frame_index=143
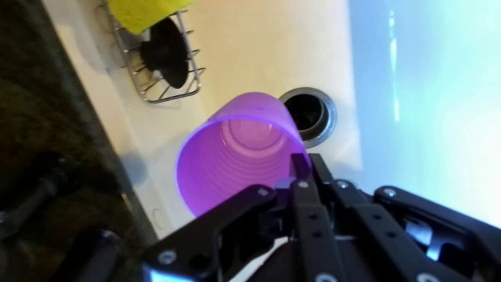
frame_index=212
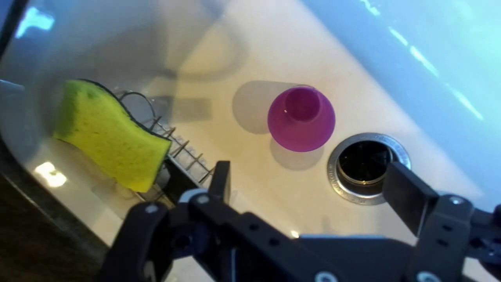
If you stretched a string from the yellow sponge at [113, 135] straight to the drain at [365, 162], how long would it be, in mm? About 336mm apart.
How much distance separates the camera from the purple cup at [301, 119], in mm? It's 410mm away.
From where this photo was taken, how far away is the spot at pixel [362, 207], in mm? It's roughly 437mm from the lens.
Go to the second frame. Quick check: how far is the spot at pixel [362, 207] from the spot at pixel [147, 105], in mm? Just about 373mm.
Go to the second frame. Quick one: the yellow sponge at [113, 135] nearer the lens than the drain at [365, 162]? Yes.
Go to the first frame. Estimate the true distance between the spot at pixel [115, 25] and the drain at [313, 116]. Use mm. My estimate is 334mm.
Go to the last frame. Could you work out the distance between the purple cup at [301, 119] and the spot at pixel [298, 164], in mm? Somewhere around 72mm.
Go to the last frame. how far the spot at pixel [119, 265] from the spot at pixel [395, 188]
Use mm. That's roughly 131mm.
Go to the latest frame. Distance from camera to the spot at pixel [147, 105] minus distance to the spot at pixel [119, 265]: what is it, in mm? Depth difference is 382mm.
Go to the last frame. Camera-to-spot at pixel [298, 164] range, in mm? The camera is 438mm from the spot at pixel [298, 164].
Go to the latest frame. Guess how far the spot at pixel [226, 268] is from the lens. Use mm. Depth: 98mm.
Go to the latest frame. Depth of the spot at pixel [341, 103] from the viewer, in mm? It's 395mm away.
